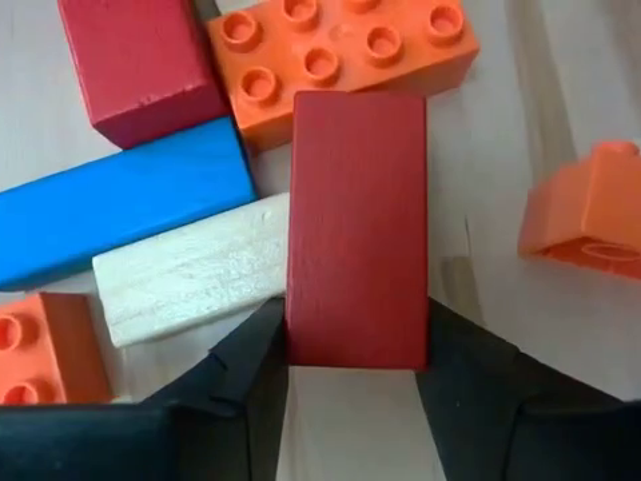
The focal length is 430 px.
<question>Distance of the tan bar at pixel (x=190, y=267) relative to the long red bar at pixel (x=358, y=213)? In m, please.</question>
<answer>Roughly 0.043 metres.</answer>
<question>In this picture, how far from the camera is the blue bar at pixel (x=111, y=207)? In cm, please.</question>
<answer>10.5 centimetres, roughly.</answer>
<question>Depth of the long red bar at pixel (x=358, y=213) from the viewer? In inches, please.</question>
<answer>It's roughly 3.5 inches from the lens.</answer>
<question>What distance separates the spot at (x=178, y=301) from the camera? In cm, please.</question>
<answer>About 10.1 centimetres.</answer>
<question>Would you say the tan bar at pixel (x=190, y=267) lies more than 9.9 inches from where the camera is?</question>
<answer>no</answer>
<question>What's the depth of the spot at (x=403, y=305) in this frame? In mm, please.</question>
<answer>It's roughly 86 millimetres from the lens.</answer>
